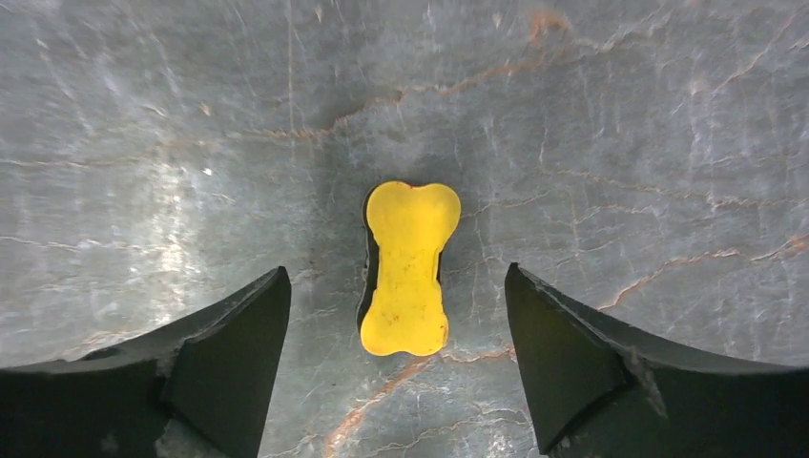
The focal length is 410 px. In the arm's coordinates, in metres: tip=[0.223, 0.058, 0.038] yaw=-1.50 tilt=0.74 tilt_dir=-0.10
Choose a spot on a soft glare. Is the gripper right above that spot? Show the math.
Soft glare: at (181, 192)
Where the gripper would land: (393, 268)
Offset right in the picture ≈ -0.082 m
Offset up in the picture ≈ 0.030 m
Picture right, in the arm's axes = (cos(yaw), sin(yaw)) = (cos(-1.50), sin(-1.50)) = (0.071, -0.997)
Picture up, in the arm's axes = (-sin(yaw), cos(yaw)) = (0.997, 0.071)
Move = offset right × picture right + offset up × picture up = -0.082 × (0.071, -0.997) + 0.030 × (0.997, 0.071) = (0.024, 0.084) m
Target = tip + move = (0.223, 0.058) + (0.024, 0.084) = (0.247, 0.142) m
Length of the move = √(0.024² + 0.084²) = 0.087 m
Lined up (within 0.02 m)? 0.087 ≥ 0.02, so no
